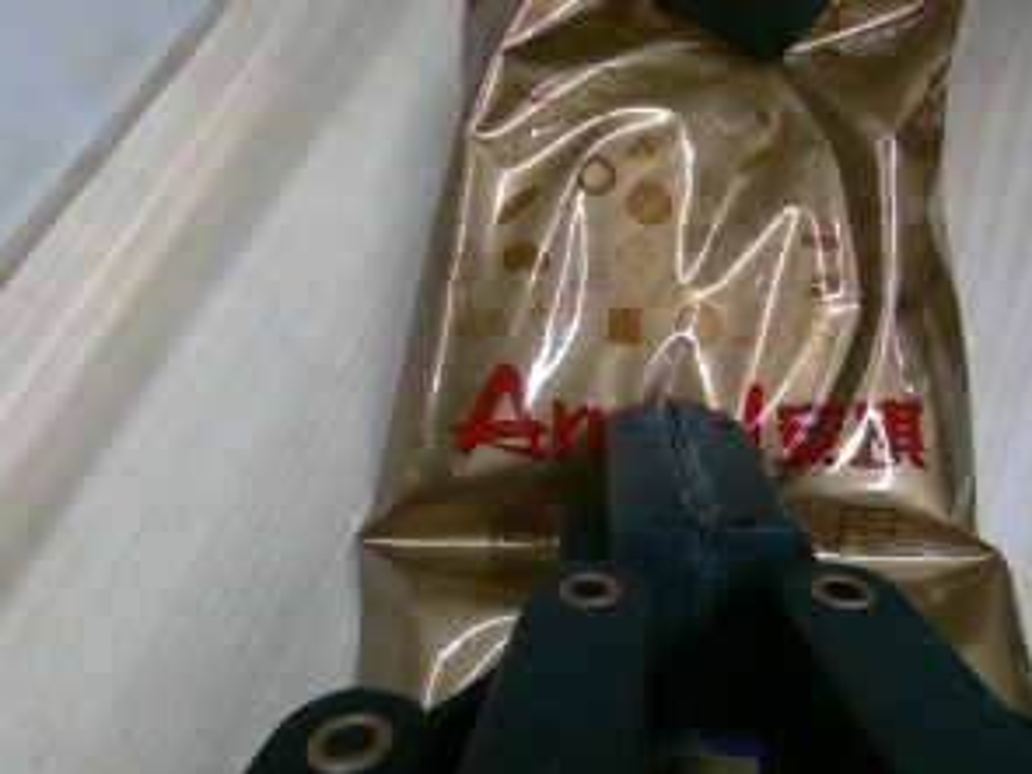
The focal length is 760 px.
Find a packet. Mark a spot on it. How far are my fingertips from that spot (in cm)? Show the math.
Where the fingertips would meet: pixel (666, 471), depth ≈ 11.4 cm
Packet: pixel (690, 239), depth ≈ 9.3 cm
Forward = object depth - fingertip depth = 9.3 - 11.4 = -2.1 cm
Right of the fingertips ≈ 0.1 cm
Down from the fingertips ≈ -2.9 cm
Distance = sqrt(forward^2 + right^2 + down^2) = sqrt((-2.1)^2 + 0.1^2 + (-2.9)^2) = 3.6 cm
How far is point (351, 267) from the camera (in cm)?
13.0
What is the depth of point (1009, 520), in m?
0.125
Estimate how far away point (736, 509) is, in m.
0.077
